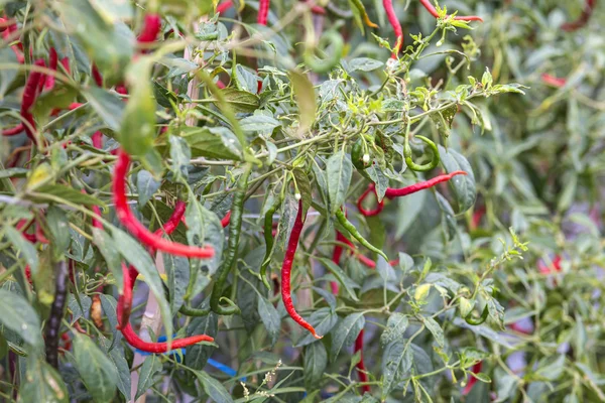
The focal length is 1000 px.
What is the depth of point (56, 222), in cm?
72.1
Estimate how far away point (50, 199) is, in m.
0.71
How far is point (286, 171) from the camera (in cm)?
83.6
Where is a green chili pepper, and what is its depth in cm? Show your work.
Location: (230, 250)
Edge pixels: (218, 312), (248, 163)
Size in the image = √((248 - 218)² + (312 - 163)²) = 152 px
Actual size ≈ 12.3 cm
Distance = focal length · actual size / size in the image = 1000 · 12.3 / 152 = 80.9 cm
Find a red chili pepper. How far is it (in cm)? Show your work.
Location: (288, 272)
Edge pixels: (296, 322), (298, 200)
Size in the image = √((298 - 296)² + (322 - 200)²) = 122 px
Actual size ≈ 10.5 cm
Distance = focal length · actual size / size in the image = 1000 · 10.5 / 122 = 86.1 cm
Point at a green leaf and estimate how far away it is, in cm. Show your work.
Location: (146, 271)
Edge pixels: (117, 229), (171, 333)
Size in the image = √((171 - 117)² + (333 - 229)²) = 117 px
Actual size ≈ 8.3 cm
Distance = focal length · actual size / size in the image = 1000 · 8.3 / 117 = 70.9 cm
